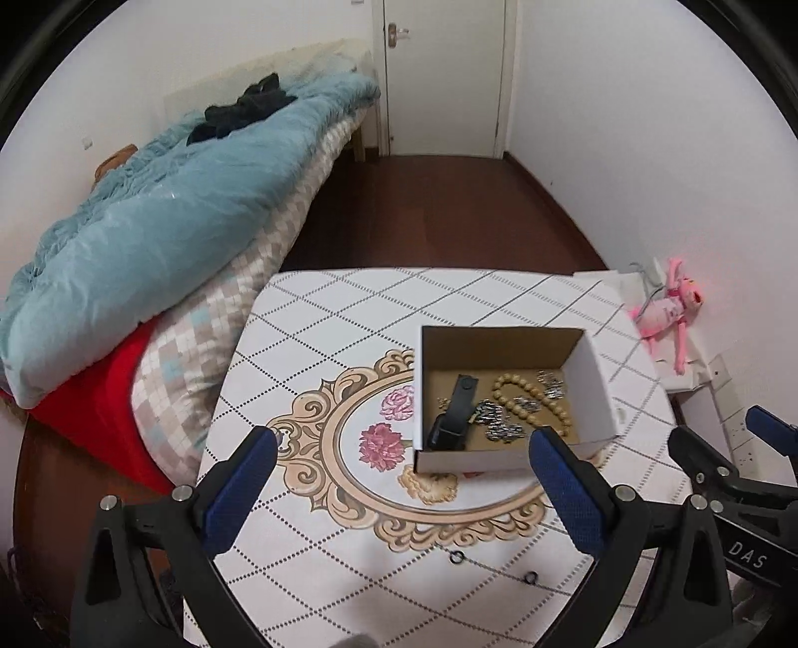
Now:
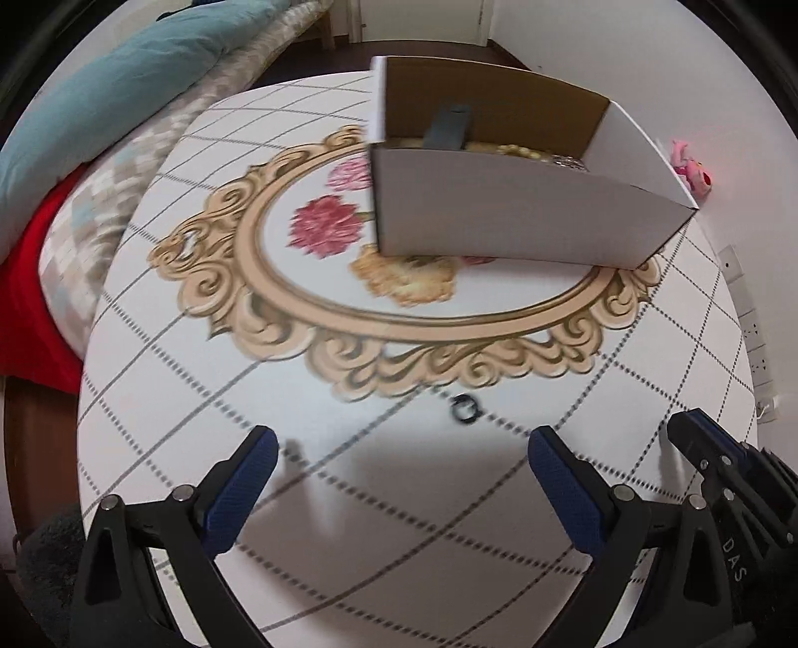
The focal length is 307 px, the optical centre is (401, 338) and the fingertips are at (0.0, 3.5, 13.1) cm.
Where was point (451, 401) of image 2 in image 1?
[449, 553]
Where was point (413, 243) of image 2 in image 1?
[434, 470]
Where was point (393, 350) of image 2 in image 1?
[420, 527]
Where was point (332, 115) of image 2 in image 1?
[379, 333]
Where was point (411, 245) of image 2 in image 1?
[433, 469]
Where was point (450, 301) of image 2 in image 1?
[453, 501]
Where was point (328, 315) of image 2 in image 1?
[385, 506]
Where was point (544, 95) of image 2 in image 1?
[532, 339]
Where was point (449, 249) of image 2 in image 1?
[455, 470]
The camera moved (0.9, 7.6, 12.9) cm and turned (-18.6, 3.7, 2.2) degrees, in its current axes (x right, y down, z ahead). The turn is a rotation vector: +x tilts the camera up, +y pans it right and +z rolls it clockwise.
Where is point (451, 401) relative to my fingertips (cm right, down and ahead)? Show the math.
Same point in image 1: (449, 553)
Lens distortion: too large to triangulate
Estimated depth ≈ 13.4 cm
Right of the camera = (x - centre x) × depth / focal length = (451 - 401) × 13.4 / 307 = 2.2 cm
Down from the camera = (y - centre y) × depth / focal length = (401 - 338) × 13.4 / 307 = 2.7 cm
From the fingertips = (right, down, depth) - fingertips = (2.2, 2.7, 13.4) - (0.0, 3.5, 13.1) = (2.2, -0.8, 0.3) cm
Is that point where the fingertips would close? maybe
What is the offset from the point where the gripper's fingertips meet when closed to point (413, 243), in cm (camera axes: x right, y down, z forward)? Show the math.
Same point in image 1: (434, 470)
Lens distortion: too large to triangulate
Estimated depth ≈ 14.8 cm
Right of the camera ≈ 0.6 cm
Down from the camera ≈ -4.8 cm
From the fingertips = (right, down, depth) - fingertips = (0.6, -4.8, 14.8) - (0.0, 3.5, 13.1) = (0.6, -8.3, 1.7) cm
Is that point where the fingertips would close? no
